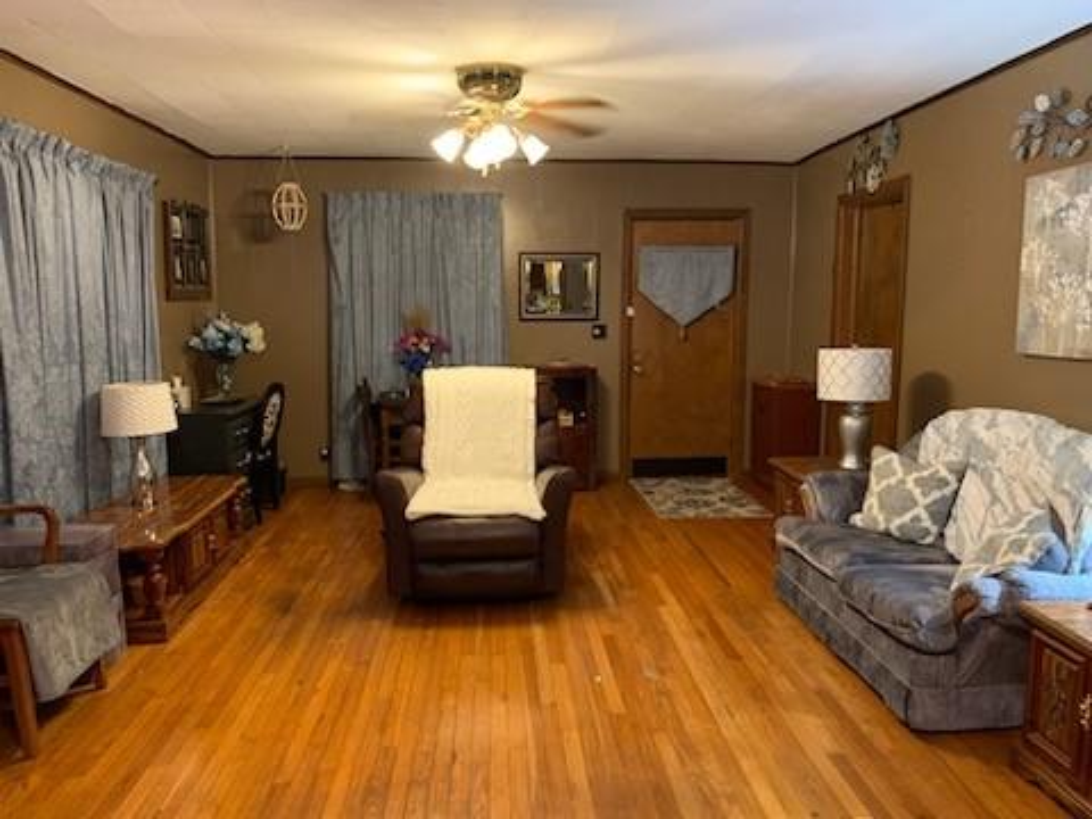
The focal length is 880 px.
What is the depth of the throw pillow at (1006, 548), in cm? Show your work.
Edges: (956, 571), (1060, 541)
Physical size ≈ 35.8 cm
Apparent size = √((1060 − 956)² + (571 − 541)²) = 108 px
Distance from the camera = focal length × physical size / apparent size = 880 × 35.8 / 108 = 291.7 cm
